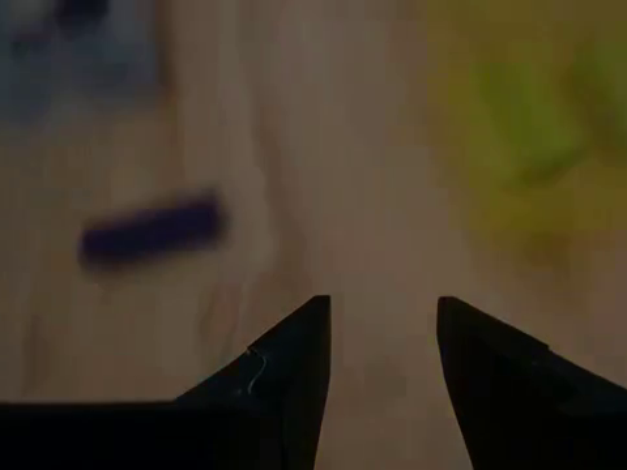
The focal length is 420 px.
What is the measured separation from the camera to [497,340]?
0.247 ft

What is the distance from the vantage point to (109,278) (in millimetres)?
247

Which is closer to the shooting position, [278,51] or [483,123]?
[483,123]

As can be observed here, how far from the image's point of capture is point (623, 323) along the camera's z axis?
184 mm

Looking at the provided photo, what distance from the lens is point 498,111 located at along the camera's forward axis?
9.70 inches

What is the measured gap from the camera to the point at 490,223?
8.58 inches

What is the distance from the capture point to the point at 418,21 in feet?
0.968

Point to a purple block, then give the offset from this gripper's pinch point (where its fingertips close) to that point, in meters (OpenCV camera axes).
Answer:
[150,229], offset (-0.114, -0.023, 0.149)

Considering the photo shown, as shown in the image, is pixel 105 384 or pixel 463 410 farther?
pixel 105 384

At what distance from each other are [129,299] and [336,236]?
0.385 ft

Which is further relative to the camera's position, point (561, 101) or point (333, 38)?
point (333, 38)

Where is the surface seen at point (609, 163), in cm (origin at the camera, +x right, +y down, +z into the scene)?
(15.9, -3.8, 21.6)

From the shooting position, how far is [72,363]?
0.228 meters

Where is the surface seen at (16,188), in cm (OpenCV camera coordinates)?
(-19.3, -3.0, 29.1)

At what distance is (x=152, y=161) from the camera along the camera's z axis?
0.281 metres

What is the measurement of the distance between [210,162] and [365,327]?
0.466 ft

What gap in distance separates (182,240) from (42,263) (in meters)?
0.085
